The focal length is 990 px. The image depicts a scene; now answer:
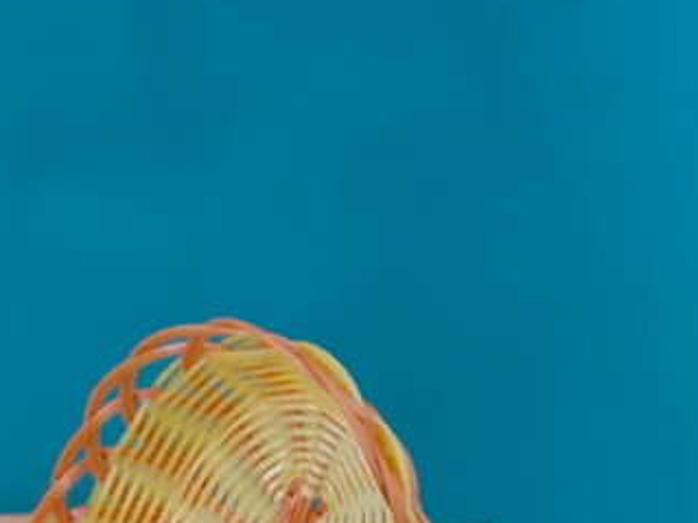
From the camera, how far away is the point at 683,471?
21.58 inches

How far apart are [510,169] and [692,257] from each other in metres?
0.124

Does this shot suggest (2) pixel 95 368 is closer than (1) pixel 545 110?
Yes

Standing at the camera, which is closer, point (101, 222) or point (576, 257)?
point (101, 222)

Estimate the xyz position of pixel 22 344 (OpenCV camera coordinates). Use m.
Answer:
(-0.160, 0.041, 0.500)

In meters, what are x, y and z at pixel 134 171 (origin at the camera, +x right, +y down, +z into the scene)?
(-0.113, -0.047, 0.535)

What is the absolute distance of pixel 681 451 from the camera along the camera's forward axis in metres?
0.551

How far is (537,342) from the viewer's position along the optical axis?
55.3 centimetres

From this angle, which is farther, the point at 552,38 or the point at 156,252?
the point at 552,38

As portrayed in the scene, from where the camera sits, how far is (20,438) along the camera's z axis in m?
0.488

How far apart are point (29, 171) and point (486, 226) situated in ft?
0.813

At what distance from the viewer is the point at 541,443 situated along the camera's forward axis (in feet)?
1.761

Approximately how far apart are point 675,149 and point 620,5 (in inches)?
3.97

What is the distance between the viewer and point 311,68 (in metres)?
0.572

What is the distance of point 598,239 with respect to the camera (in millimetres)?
578

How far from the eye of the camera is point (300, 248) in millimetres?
541

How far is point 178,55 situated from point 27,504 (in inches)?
9.78

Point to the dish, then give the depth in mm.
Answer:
(211, 502), 249 mm
